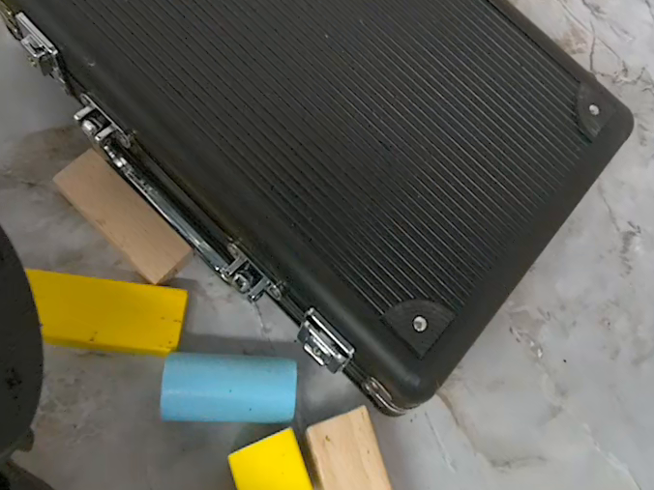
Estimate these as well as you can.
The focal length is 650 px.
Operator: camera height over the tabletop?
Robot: 0.340 m
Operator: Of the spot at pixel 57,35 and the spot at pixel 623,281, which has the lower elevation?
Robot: the spot at pixel 623,281
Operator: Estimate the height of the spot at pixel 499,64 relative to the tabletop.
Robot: 0.060 m
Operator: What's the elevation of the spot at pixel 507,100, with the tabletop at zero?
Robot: 0.060 m
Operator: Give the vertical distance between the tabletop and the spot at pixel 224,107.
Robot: 0.061 m
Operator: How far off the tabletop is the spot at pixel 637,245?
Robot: 0.000 m
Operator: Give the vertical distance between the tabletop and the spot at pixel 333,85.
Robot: 0.061 m
